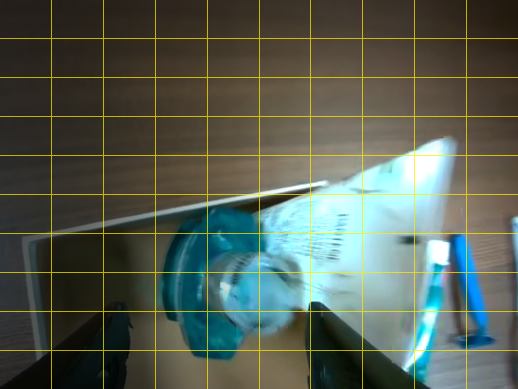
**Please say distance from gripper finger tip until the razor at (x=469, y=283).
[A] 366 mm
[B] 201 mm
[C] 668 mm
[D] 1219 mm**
A

